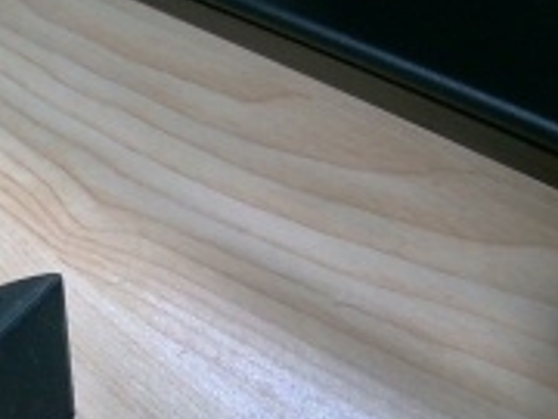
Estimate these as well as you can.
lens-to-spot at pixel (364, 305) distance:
123mm
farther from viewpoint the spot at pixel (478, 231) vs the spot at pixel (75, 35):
The spot at pixel (75, 35)
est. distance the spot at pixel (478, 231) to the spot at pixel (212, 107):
69mm
